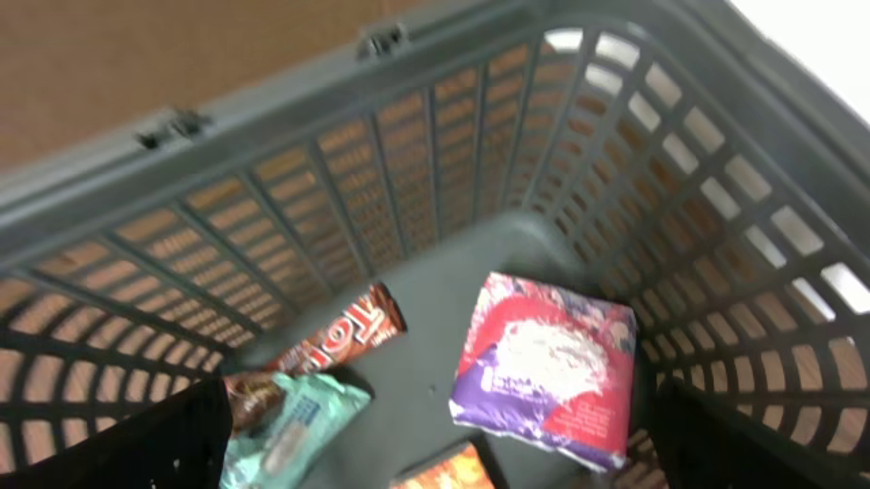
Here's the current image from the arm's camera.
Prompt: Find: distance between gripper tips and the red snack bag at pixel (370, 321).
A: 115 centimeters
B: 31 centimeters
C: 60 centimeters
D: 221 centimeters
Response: B: 31 centimeters

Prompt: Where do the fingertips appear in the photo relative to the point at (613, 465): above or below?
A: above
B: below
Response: A: above

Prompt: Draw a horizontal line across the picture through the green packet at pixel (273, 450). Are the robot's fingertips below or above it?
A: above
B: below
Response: A: above

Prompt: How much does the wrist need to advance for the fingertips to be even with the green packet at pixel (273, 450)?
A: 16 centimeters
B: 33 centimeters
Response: A: 16 centimeters

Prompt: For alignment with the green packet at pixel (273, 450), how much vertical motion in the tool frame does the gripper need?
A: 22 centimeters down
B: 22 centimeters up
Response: A: 22 centimeters down

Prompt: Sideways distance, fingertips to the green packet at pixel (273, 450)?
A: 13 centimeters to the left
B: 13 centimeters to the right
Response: A: 13 centimeters to the left

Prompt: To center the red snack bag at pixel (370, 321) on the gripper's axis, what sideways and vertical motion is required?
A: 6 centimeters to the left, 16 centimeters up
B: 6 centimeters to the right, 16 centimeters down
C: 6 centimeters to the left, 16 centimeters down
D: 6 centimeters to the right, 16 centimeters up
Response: C: 6 centimeters to the left, 16 centimeters down

